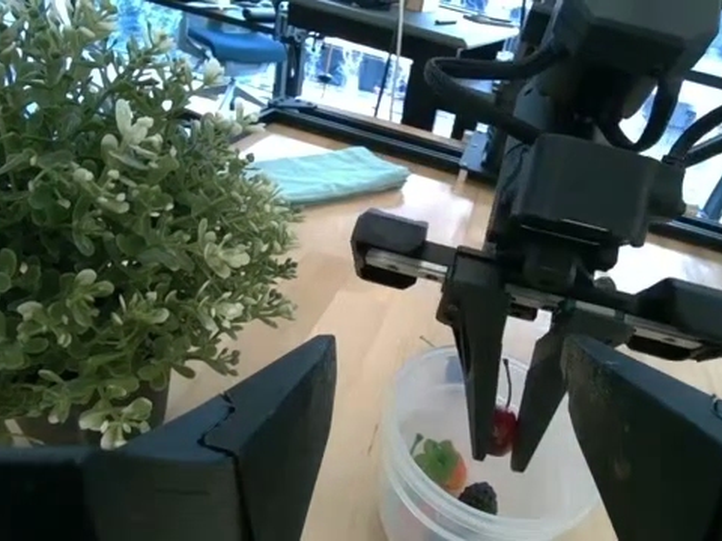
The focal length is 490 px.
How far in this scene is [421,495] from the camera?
0.638 ft

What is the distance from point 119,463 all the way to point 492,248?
21.3 centimetres

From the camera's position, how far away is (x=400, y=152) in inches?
29.48

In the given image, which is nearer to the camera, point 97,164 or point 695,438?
point 695,438

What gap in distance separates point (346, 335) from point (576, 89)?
248 mm

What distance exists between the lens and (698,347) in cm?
22.1

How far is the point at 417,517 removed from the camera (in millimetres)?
205

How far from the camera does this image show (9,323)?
161 millimetres

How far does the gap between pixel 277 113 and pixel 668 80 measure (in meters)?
0.667

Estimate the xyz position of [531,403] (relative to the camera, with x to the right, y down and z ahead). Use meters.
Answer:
(0.082, 0.064, 0.226)

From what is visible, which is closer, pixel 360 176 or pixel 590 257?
pixel 590 257

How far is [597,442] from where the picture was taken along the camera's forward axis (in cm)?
8.5

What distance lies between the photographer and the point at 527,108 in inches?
9.40

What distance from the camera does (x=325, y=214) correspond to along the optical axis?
0.554 metres

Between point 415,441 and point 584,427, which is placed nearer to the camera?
point 584,427

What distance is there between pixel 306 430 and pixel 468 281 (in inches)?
5.79

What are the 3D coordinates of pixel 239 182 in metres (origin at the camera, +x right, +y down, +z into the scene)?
(-0.049, -0.036, 0.203)
